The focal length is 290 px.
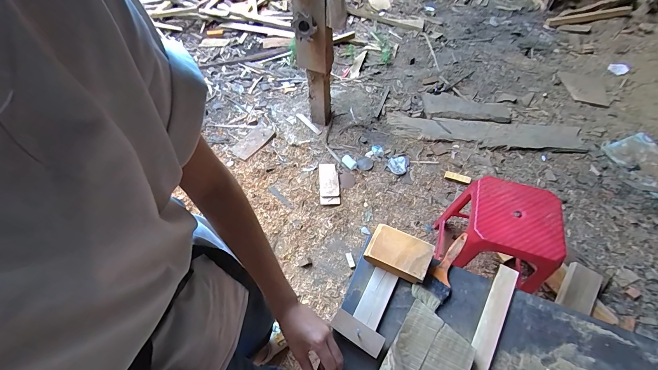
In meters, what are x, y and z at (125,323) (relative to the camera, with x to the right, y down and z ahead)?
(-0.175, 0.119, 0.252)

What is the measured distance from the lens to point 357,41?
93.86 inches

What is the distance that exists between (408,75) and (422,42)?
1.584 feet

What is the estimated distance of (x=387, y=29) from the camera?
2.536m

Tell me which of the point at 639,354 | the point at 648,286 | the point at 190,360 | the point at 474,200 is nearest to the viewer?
the point at 190,360

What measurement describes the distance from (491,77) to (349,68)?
3.458ft

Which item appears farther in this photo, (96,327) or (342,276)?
(342,276)

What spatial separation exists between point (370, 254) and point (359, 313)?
106 millimetres

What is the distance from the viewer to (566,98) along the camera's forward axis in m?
1.996

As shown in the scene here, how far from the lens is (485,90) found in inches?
82.74

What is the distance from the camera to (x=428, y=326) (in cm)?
47.8

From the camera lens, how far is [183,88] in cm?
29.3

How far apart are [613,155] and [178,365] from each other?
227.6cm

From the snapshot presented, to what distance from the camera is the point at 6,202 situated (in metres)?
0.160

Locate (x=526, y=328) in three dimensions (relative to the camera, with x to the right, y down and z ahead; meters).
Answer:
(0.340, 0.246, 0.503)

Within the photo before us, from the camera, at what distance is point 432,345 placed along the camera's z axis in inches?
18.13

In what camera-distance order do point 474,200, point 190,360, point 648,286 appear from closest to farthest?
point 190,360 → point 474,200 → point 648,286

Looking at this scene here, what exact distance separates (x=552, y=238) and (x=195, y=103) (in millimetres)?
1055

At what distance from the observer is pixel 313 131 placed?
1.822 metres

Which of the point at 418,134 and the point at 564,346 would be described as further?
the point at 418,134

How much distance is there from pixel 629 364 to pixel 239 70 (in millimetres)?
2405

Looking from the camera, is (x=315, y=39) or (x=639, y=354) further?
(x=315, y=39)

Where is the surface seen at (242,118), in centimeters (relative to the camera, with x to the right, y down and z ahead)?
(-57.8, -44.1, 194.8)
